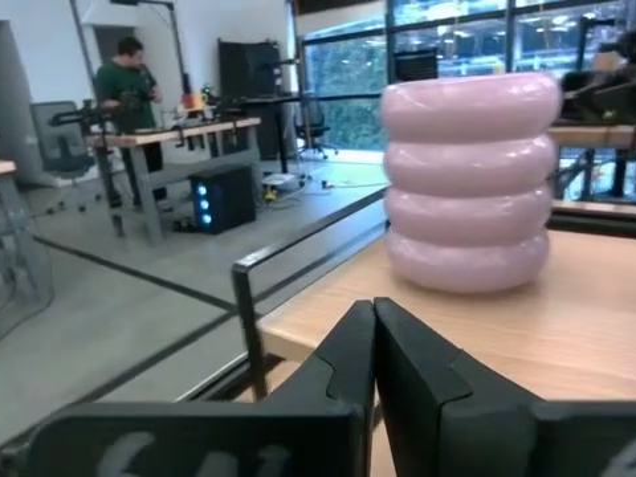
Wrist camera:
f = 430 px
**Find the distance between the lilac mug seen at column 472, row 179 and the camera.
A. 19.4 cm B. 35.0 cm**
A. 19.4 cm

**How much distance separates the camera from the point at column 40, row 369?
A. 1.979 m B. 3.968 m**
A. 1.979 m

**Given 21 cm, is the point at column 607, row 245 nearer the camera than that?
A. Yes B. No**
B. No

